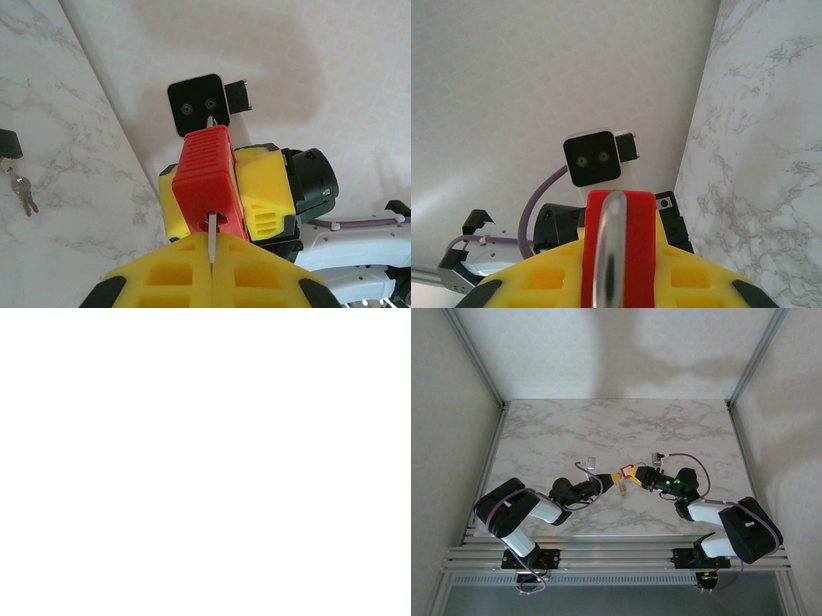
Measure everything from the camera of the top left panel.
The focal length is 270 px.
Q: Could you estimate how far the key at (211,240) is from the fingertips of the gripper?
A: Around 0.016 meters
